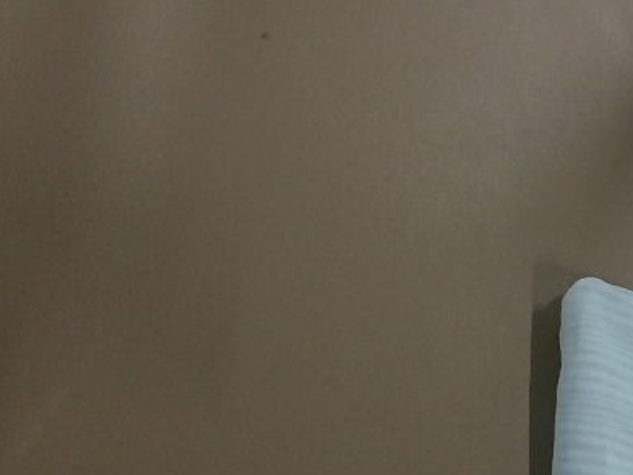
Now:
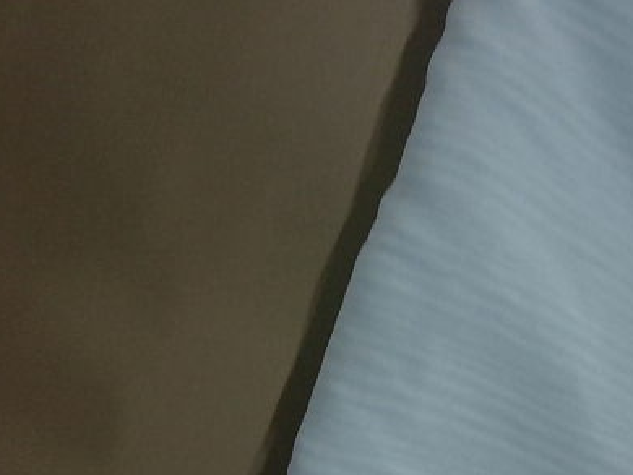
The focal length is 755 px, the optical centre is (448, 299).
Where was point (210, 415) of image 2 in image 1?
out of view
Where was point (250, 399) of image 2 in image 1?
out of view
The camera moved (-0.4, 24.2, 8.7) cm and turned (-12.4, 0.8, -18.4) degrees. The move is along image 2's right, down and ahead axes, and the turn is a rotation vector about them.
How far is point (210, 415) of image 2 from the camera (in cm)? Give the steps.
Same point in image 1: out of view, so can't triangulate
Depth: about 20.8 cm
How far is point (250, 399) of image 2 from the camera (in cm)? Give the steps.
Same point in image 1: out of view, so can't triangulate
Depth: about 21.2 cm
